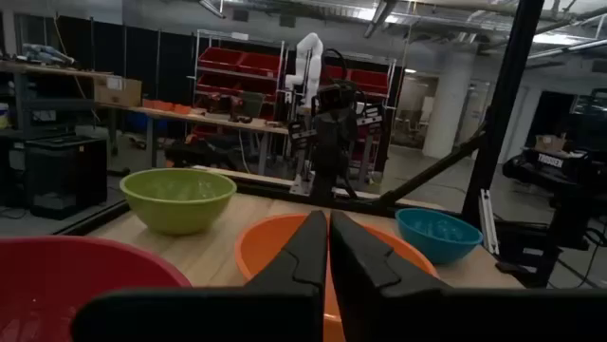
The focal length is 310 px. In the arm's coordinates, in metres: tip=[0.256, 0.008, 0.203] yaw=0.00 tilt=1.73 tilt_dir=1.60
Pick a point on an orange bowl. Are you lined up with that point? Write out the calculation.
Orange bowl: pixel (262, 240)
Where the gripper would land, going straight down: below the image
Gap right in the image ≈ -0.051 m
Gap up in the image ≈ 0.276 m
Image right, in the arm's axes = (cos(yaw), sin(yaw)) = (cos(0.00), sin(0.00)) = (1.000, 0.000)
Image up, in the arm's axes = (-sin(yaw), cos(yaw)) = (0.000, 1.000)
Move = gap right * image right + gap up * image up = -0.051 * (1.000, 0.000) + 0.276 * (0.000, 1.000) = (-0.051, 0.276) m
Target = tip + move = (0.256, 0.008) + (-0.051, 0.276) = (0.205, 0.284) m
Distance to move = sqrt((-0.051)^2 + 0.276^2) = 0.281 m
Lined up (within 0.02 m)? 0.281 >= 0.02, so no
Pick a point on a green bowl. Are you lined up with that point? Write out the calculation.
Green bowl: pixel (165, 209)
Where the gripper would land, going straight down: below the image
Gap right in the image ≈ -0.211 m
Gap up in the image ≈ 0.345 m
Image right, in the arm's axes = (cos(yaw), sin(yaw)) = (cos(0.00), sin(0.00)) = (1.000, 0.000)
Image up, in the arm's axes = (-sin(yaw), cos(yaw)) = (0.000, 1.000)
Move = gap right * image right + gap up * image up = -0.211 * (1.000, 0.000) + 0.345 * (0.000, 1.000) = (-0.211, 0.345) m
Target = tip + move = (0.256, 0.008) + (-0.211, 0.345) = (0.045, 0.353) m
Distance to move = sqrt((-0.211)^2 + 0.345^2) = 0.404 m
Lined up (within 0.02 m)? 0.404 >= 0.02, so no
